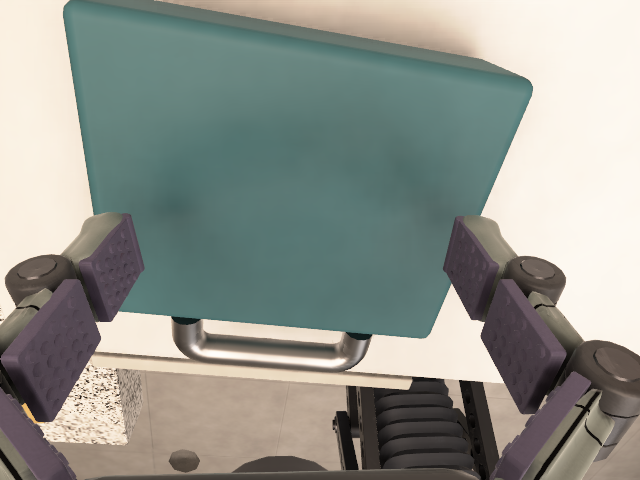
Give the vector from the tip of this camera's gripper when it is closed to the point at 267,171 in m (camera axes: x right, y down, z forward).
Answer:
(-0.012, -0.026, 0.014)

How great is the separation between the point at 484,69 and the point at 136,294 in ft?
0.559

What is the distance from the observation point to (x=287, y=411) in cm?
169.9

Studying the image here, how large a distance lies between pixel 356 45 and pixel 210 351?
0.162 m

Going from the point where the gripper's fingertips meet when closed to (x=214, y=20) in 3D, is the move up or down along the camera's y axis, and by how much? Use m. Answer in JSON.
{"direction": "up", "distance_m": 0.074}

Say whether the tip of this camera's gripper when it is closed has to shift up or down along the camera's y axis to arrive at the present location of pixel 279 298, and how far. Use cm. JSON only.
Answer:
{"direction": "down", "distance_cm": 2.7}

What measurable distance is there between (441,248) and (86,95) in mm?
148

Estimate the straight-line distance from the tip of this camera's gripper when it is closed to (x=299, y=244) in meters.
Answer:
0.033

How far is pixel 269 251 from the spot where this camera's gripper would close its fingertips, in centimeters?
3.7

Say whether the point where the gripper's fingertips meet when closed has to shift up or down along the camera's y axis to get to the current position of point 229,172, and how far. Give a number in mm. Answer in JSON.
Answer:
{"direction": "up", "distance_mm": 26}

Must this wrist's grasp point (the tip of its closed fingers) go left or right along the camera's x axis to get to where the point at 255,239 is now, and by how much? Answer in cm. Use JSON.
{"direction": "left", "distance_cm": 1.9}

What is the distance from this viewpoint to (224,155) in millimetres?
150

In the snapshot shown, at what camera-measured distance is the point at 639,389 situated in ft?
0.254

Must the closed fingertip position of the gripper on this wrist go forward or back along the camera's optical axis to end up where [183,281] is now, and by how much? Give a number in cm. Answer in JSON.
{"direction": "forward", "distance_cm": 4.1}

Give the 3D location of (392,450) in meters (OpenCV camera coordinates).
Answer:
(0.114, 0.332, 0.637)

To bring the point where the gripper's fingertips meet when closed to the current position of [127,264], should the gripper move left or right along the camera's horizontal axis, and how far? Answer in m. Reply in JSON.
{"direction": "left", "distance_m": 0.053}

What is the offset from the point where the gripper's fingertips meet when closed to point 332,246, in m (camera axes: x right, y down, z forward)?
(0.014, 0.003, 0.034)

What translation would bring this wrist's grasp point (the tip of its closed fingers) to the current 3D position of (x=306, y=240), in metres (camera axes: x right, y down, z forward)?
(0.002, 0.000, 0.032)

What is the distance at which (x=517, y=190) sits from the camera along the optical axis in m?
0.222

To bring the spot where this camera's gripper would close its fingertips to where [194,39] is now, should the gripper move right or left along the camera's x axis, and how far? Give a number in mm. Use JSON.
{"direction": "left", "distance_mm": 32}
